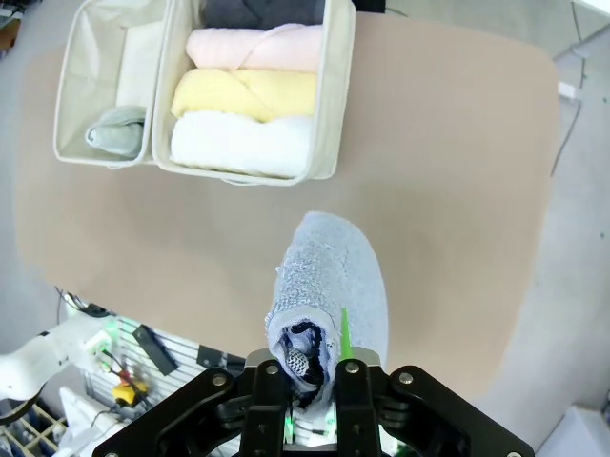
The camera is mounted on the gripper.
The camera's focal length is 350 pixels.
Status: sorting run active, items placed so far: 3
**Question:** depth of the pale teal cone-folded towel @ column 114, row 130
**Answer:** 37.8cm

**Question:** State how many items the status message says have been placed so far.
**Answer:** 3 items

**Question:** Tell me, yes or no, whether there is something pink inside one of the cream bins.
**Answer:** yes

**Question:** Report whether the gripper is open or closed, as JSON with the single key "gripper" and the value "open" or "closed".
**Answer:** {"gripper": "closed"}

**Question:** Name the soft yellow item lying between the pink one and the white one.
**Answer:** a rolled towel

